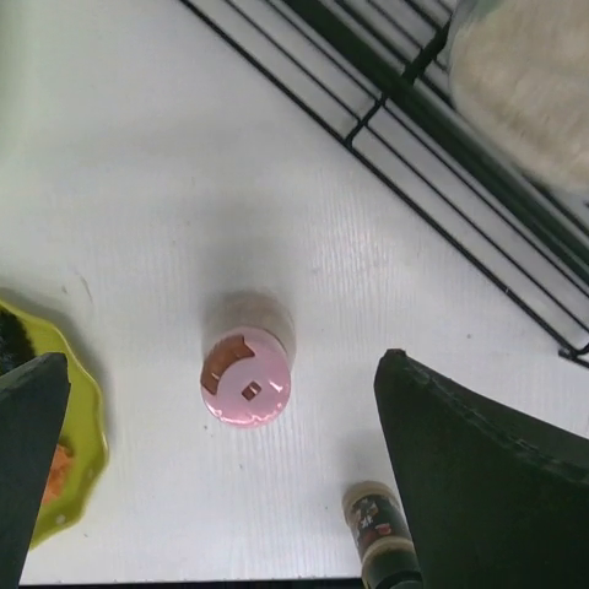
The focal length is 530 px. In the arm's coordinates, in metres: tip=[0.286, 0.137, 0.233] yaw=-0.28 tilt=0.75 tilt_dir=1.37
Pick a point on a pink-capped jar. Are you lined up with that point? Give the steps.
Pink-capped jar: pixel (249, 340)
Going straight down, the gripper lands at: (247, 283)
Gap right in the image ≈ 0.005 m
Gap up in the image ≈ -0.019 m
Image right, in the arm's axes = (cos(yaw), sin(yaw)) = (cos(-0.28), sin(-0.28)) = (0.961, -0.276)
Image up, in the arm's axes = (-sin(yaw), cos(yaw)) = (0.276, 0.961)
Move = gap right × image right + gap up × image up = 0.005 × (0.961, -0.276) + (-0.019) × (0.276, 0.961) = (0.000, -0.020) m
Goal = tip + move = (0.286, 0.137) + (0.000, -0.020) = (0.286, 0.117) m
Distance to move = √(0.000² + (-0.020)²) = 0.02000 m
Lined up (within 0.02 m)? 0.02000 ≥ 0.02, so no
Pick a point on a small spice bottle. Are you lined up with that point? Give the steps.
Small spice bottle: pixel (376, 520)
Going straight down, the gripper lands at: (247, 283)
Gap right in the image ≈ 0.086 m
Gap up in the image ≈ -0.149 m
Image right, in the arm's axes = (cos(yaw), sin(yaw)) = (cos(-0.28), sin(-0.28)) = (0.961, -0.276)
Image up, in the arm's axes = (-sin(yaw), cos(yaw)) = (0.276, 0.961)
Move = gap right × image right + gap up × image up = 0.086 × (0.961, -0.276) + (-0.149) × (0.276, 0.961) = (0.042, -0.167) m
Goal = tip + move = (0.286, 0.137) + (0.042, -0.167) = (0.328, -0.030) m
Distance to move = √(0.042² + (-0.167)²) = 0.172 m
Lined up (within 0.02 m)? 0.172 ≥ 0.02, so no
